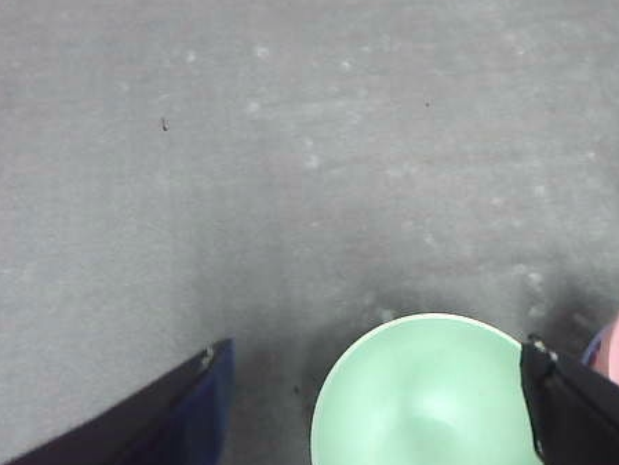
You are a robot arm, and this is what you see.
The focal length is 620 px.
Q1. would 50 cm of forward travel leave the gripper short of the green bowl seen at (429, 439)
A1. no

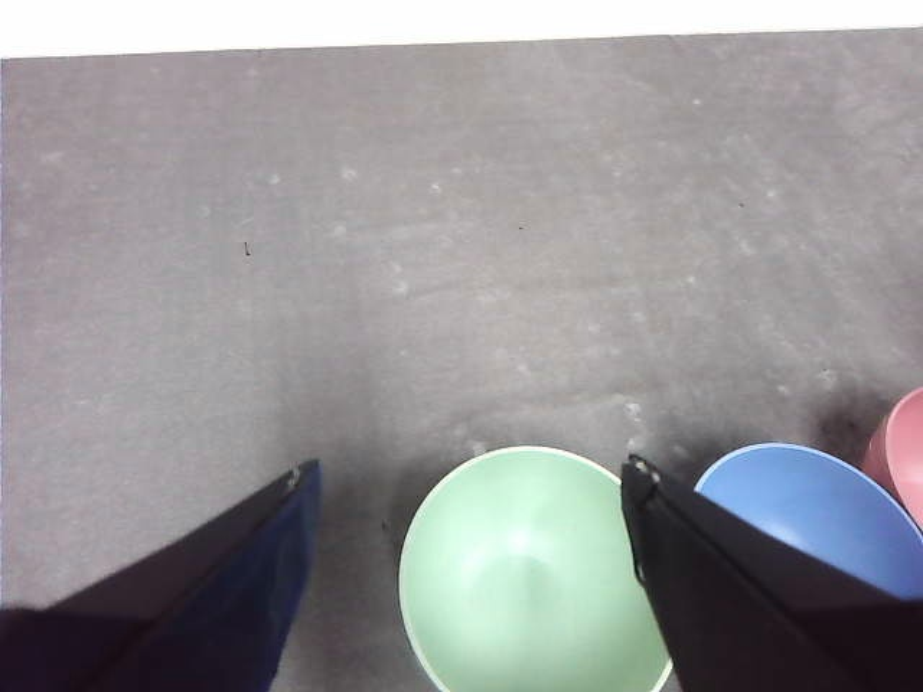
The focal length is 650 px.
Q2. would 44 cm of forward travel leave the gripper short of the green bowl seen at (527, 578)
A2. no

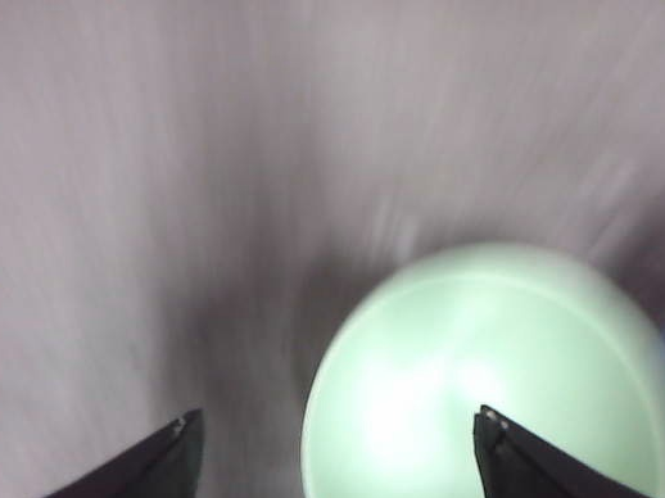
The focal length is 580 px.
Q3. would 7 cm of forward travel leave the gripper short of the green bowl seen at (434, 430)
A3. yes

